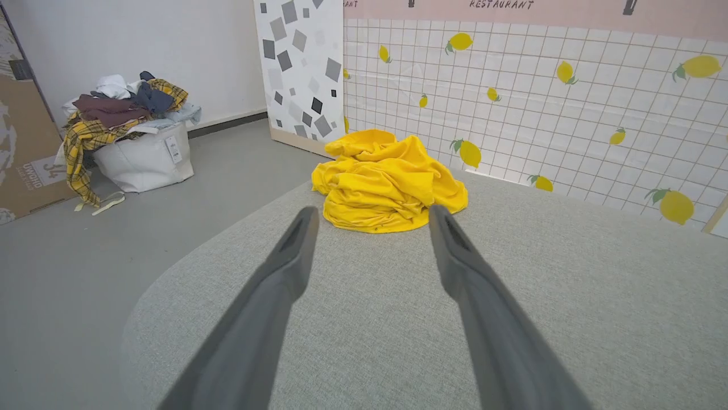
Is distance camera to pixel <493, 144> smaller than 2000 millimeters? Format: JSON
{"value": true}
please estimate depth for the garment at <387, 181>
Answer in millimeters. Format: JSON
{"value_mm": 339}
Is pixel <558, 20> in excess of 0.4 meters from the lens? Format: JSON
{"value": true}
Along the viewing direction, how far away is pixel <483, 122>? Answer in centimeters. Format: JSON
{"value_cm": 92.6}
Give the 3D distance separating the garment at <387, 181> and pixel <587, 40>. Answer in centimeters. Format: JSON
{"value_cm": 76.7}
